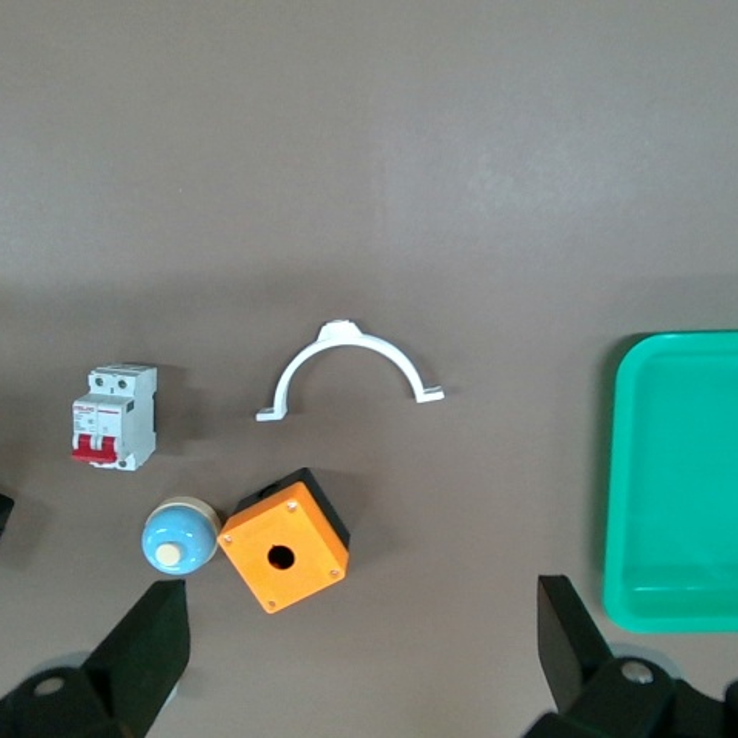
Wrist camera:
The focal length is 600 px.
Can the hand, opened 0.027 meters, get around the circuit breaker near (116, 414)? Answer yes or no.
no
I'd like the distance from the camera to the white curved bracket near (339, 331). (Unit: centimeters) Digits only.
46.5
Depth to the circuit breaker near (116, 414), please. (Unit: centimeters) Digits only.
43.0
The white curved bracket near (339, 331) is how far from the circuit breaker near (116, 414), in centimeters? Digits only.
17.4
